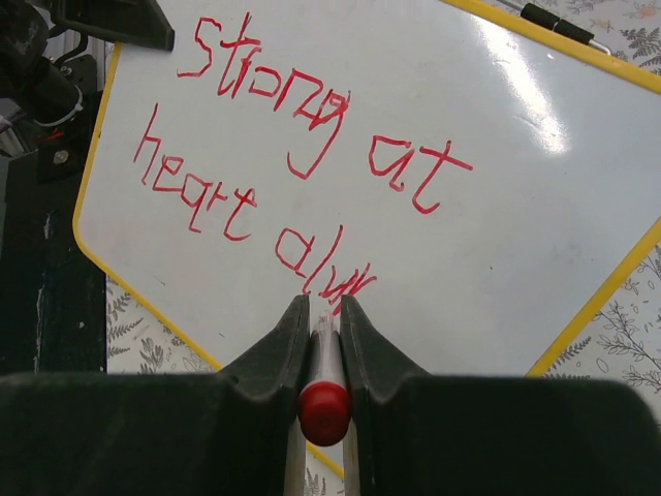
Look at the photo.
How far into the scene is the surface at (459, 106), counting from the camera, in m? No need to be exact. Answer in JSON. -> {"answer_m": 0.21}
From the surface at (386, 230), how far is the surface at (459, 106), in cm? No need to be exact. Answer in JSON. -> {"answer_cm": 8}
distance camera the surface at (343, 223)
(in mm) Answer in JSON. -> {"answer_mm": 244}
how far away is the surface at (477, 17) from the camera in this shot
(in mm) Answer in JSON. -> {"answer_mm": 197}
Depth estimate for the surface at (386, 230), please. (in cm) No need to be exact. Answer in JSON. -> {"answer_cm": 23}
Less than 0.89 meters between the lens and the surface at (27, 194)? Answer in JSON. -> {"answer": true}
